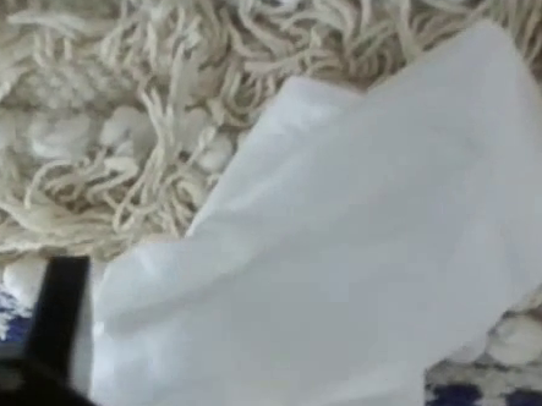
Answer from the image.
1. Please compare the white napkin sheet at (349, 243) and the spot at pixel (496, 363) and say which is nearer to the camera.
The white napkin sheet at (349, 243)
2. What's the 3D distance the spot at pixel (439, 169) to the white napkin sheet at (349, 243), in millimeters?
27 mm
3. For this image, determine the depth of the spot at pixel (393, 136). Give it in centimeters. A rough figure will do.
21 cm
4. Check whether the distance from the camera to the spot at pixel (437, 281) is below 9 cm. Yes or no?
No
